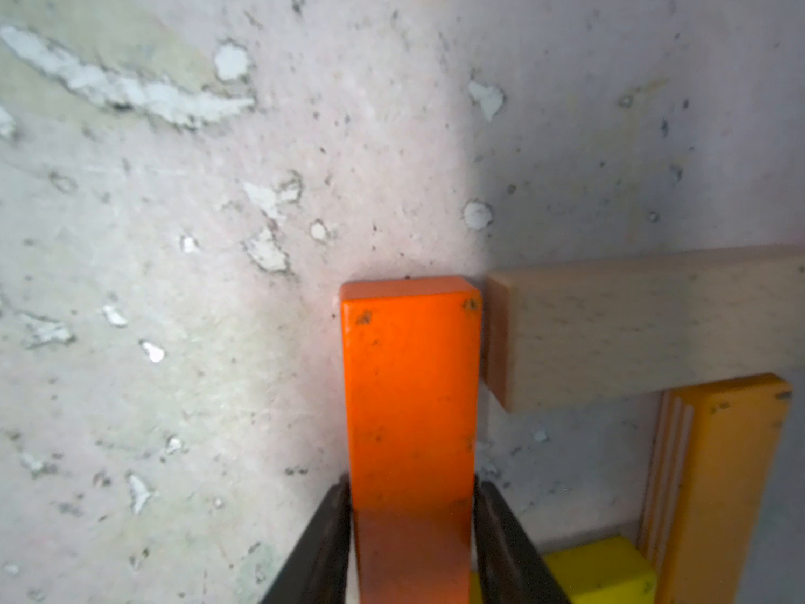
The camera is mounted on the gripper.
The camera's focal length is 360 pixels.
<question>If the jaws kept going straight ahead, would they pass within 1in of the yellow building block seen at 604,573?</question>
<answer>No.</answer>
<question>What's the distance to the orange block seen at 428,542 from the camera position (inches)? Roughly is fine.</question>
<answer>3in.</answer>
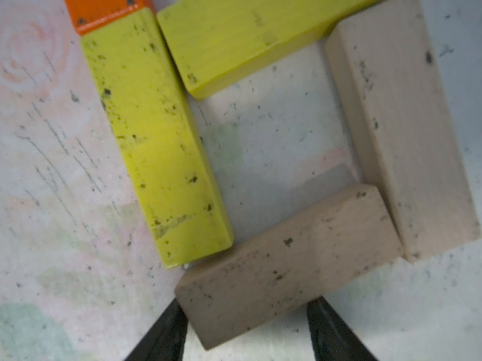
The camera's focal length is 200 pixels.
<question>If the jaws kept going straight ahead, would they pass within 2in of the yellow block seen at 138,84?</question>
<answer>No.</answer>
<question>What's the distance to the orange block seen at 90,14 from the camera position (inches)? Roughly is fine.</question>
<answer>3in.</answer>
